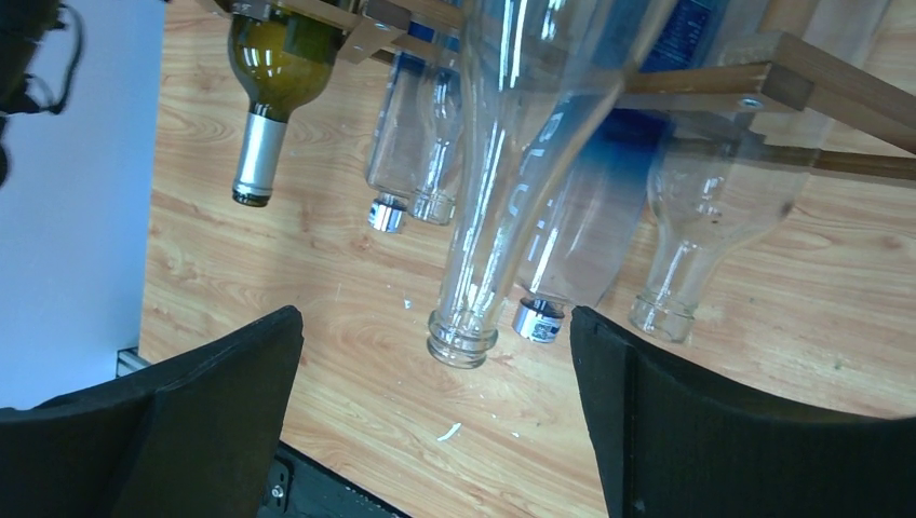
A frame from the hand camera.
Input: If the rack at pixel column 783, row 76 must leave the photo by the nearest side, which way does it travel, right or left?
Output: right
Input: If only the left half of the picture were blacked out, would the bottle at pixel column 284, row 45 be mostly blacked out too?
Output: yes
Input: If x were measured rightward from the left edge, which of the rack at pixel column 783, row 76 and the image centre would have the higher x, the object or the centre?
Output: the object
